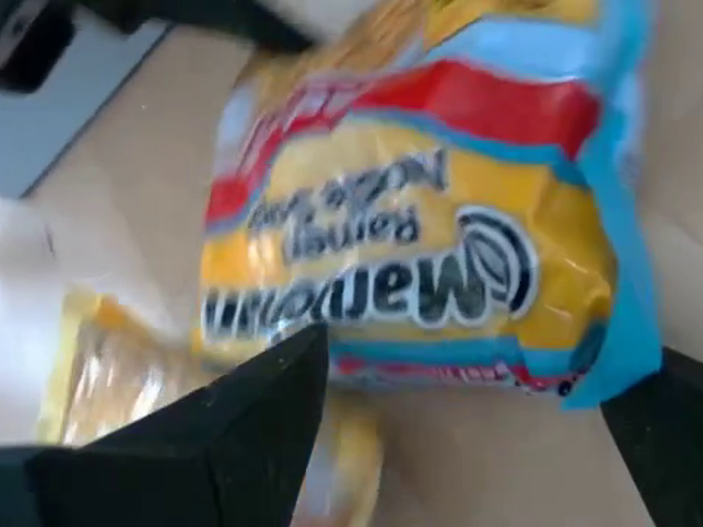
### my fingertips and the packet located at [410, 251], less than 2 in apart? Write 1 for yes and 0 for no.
1

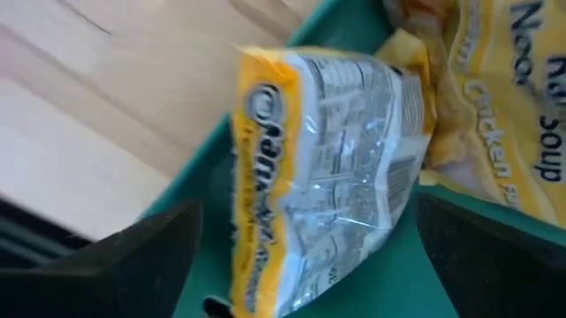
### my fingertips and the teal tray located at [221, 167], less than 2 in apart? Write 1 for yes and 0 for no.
0

